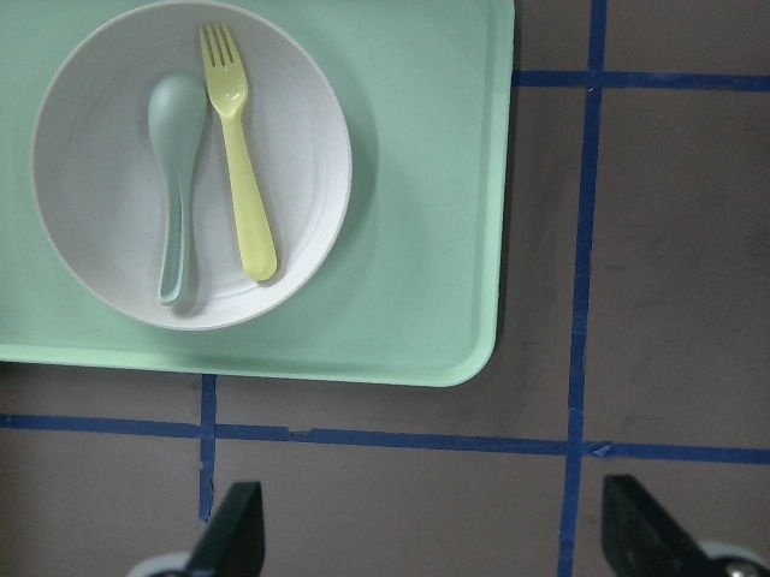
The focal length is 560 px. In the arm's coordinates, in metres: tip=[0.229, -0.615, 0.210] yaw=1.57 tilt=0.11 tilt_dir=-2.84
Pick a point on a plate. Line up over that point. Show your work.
Plate: pixel (100, 197)
Where the gripper would land: (420, 382)
Gap right in the image ≈ -0.202 m
Gap up in the image ≈ 0.122 m
Image right, in the arm's axes = (cos(yaw), sin(yaw)) = (cos(1.57), sin(1.57)) = (0.001, 1.000)
Image up, in the arm's axes = (-sin(yaw), cos(yaw)) = (-1.000, 0.001)
Move = gap right · image right + gap up · image up = -0.202 · (0.001, 1.000) + 0.122 · (-1.000, 0.001) = (-0.122, -0.202) m
Goal = tip + move = (0.229, -0.615) + (-0.122, -0.202) = (0.107, -0.817) m
Length of the move = √((-0.122)² + (-0.202)²) = 0.236 m
Lined up before the move (within 0.02 m)? 0.236 ≥ 0.02, so no
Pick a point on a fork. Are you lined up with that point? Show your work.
Fork: pixel (225, 75)
Where the gripper would land: (420, 382)
Gap right in the image ≈ -0.116 m
Gap up in the image ≈ 0.194 m
Image right, in the arm's axes = (cos(yaw), sin(yaw)) = (cos(1.57), sin(1.57)) = (0.001, 1.000)
Image up, in the arm's axes = (-sin(yaw), cos(yaw)) = (-1.000, 0.001)
Move = gap right · image right + gap up · image up = -0.116 · (0.001, 1.000) + 0.194 · (-1.000, 0.001) = (-0.194, -0.116) m
Goal = tip + move = (0.229, -0.615) + (-0.194, -0.116) = (0.035, -0.731) m
Length of the move = √((-0.194)² + (-0.116)²) = 0.226 m
Lined up (within 0.02 m)? 0.226 ≥ 0.02, so no
